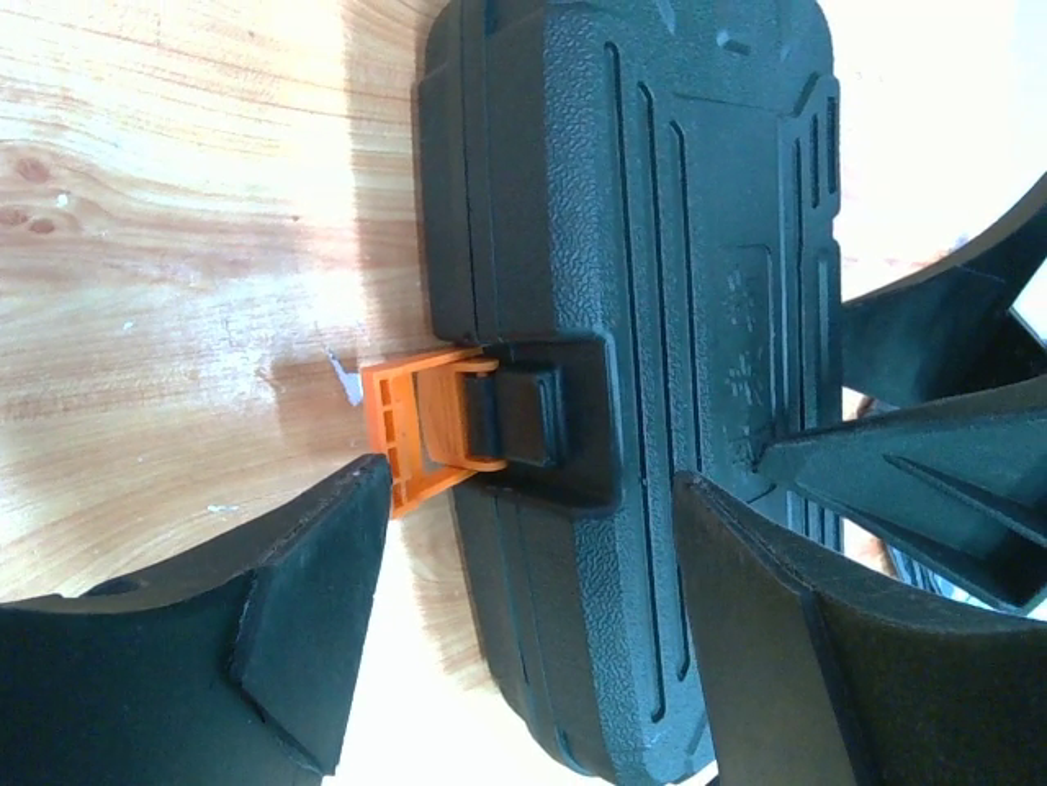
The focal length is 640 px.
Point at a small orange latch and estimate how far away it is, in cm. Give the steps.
Location: (413, 393)
Edge pixels: (423, 354), (451, 485)
Size in pixels = √((451 - 423)² + (485 - 354)²) = 134 px
Physical size ≈ 3.7 cm
Distance = focal length · physical size / size in pixels = 640 · 3.7 / 134 = 17.7 cm
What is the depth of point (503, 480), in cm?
18.3
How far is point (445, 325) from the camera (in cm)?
18.4
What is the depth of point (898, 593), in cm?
7.7
